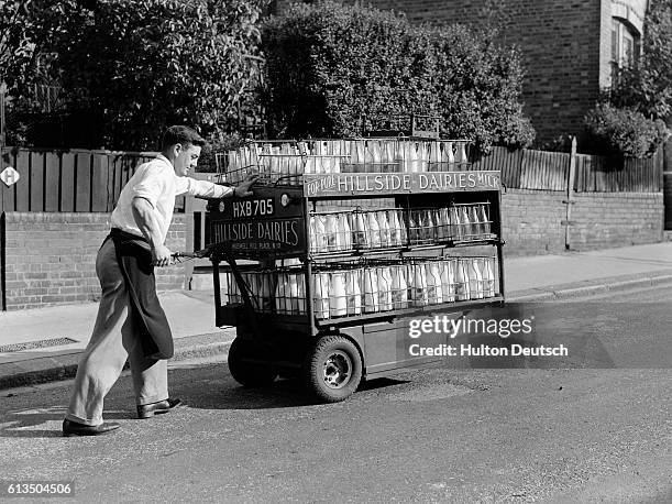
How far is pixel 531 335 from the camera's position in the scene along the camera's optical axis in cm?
971

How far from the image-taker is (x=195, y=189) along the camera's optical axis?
6.71m

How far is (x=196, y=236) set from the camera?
12.6 meters

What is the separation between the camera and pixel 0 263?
35.7 feet

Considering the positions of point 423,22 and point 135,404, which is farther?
point 423,22

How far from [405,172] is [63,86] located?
6092mm

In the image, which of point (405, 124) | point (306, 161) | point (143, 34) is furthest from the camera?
point (405, 124)

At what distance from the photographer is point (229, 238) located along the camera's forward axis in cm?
729

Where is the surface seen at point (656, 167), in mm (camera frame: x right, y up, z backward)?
(6877, 1808, -20254)

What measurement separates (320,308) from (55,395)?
2.44m

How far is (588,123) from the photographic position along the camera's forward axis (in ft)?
63.3

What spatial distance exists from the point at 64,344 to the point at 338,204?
12.9 feet

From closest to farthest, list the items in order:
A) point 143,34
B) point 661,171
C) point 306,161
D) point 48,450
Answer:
1. point 48,450
2. point 306,161
3. point 143,34
4. point 661,171

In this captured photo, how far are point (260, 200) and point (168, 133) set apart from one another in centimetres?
83

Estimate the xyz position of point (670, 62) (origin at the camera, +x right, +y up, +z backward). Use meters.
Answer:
(7.10, 4.03, -20.00)

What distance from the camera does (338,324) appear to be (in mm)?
6902

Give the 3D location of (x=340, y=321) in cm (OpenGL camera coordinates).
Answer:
(3, -51, -684)

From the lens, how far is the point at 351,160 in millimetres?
7203

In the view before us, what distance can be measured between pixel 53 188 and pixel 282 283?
5283 mm

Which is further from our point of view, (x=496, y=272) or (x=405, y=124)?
(x=405, y=124)

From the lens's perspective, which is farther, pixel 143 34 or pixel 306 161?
pixel 143 34

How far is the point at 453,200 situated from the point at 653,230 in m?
13.9

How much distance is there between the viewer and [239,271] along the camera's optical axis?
719 cm
